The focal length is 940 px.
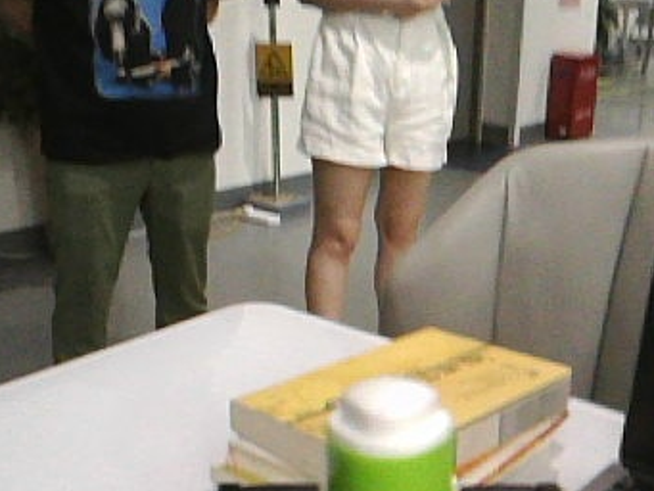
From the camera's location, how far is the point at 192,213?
2.119 metres

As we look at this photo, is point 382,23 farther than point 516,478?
Yes

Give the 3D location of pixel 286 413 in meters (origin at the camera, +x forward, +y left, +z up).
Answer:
(0.639, 0.027, -0.114)

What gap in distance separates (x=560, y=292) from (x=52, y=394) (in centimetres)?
58.6

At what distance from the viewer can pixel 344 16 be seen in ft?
7.148

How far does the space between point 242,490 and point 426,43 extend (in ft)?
7.251

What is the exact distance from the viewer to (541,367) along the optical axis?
70.2 centimetres

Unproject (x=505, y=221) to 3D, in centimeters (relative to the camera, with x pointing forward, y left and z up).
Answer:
(111.5, -21.2, 2.9)

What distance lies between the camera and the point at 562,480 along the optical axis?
67.6 centimetres

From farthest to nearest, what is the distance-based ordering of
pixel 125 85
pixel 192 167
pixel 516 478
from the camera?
pixel 192 167, pixel 125 85, pixel 516 478

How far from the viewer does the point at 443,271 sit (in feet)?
3.599

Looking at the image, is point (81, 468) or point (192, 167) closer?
point (81, 468)

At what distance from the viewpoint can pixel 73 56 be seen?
6.152 feet

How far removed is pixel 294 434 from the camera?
61.5 centimetres

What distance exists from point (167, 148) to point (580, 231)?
112.8 centimetres

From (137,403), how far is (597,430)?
0.384 meters

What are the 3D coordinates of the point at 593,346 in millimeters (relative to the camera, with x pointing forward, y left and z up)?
(1090, -313, -118)

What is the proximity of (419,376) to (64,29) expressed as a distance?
1.392 m

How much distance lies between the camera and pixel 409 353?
740 millimetres

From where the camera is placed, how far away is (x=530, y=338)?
110.6 cm

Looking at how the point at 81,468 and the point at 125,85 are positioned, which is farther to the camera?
the point at 125,85

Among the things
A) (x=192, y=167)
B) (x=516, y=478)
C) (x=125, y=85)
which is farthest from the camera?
(x=192, y=167)

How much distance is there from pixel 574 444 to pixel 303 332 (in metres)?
0.320
